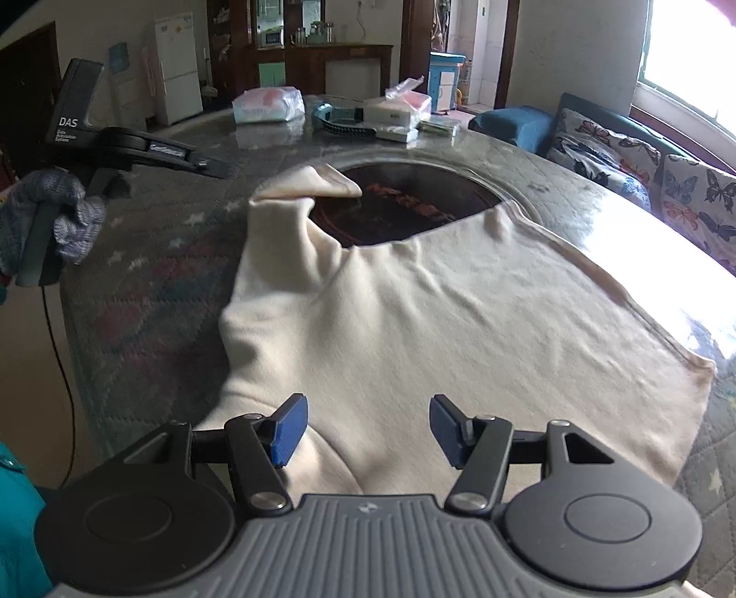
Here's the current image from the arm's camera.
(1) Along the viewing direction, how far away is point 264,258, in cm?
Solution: 26.6 centimeters
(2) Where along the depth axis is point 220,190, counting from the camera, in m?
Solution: 0.366 meters
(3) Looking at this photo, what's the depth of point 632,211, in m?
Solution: 0.400 meters
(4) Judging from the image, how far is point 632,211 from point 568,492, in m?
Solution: 0.555 meters
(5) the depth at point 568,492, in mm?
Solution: 52 millimeters
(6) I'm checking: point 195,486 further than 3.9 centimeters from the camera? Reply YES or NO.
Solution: YES
